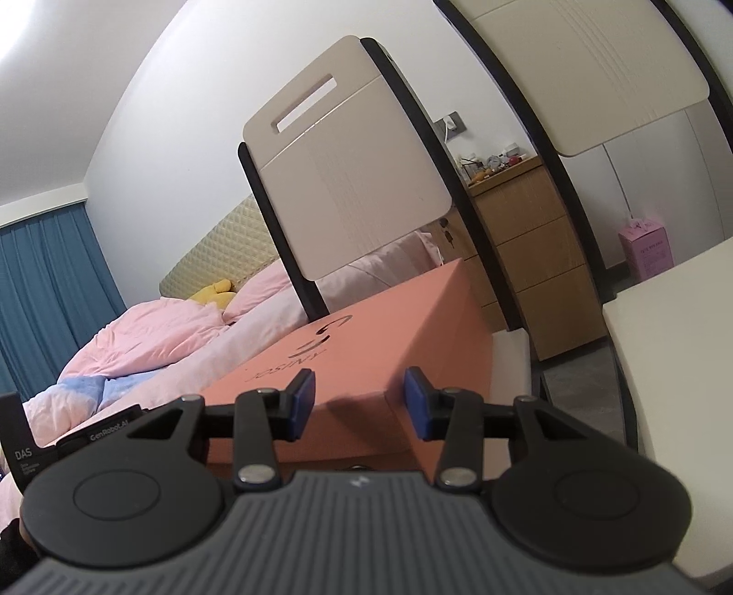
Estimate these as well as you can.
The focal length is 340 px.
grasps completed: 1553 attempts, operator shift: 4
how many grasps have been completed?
1553 attempts
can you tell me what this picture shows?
a black gripper is up against an orange-pink box in a tilted view of a bedroom, with pale chairs and wooden drawers behind it.
Say which is more distant from the camera: the point at (506, 140) or the pink carton @ (646, 249).
That's the point at (506, 140).
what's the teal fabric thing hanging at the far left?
a curtain
In this image, which is closer: the point at (256, 121) or the point at (235, 164)?
Looks like the point at (256, 121).
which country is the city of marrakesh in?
morocco
Could you estimate how far the point at (405, 40) is from the camera?
The depth is 1080 mm.
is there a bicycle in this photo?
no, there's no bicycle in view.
